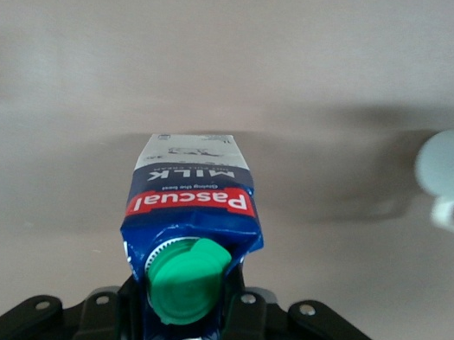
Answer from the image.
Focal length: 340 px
The green cap at (184,281) is roughly 1 inch across.
